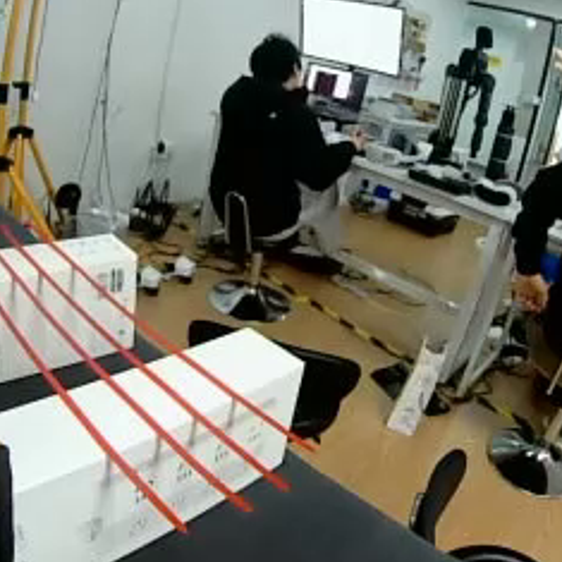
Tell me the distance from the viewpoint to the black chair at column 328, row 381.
83.7 centimetres
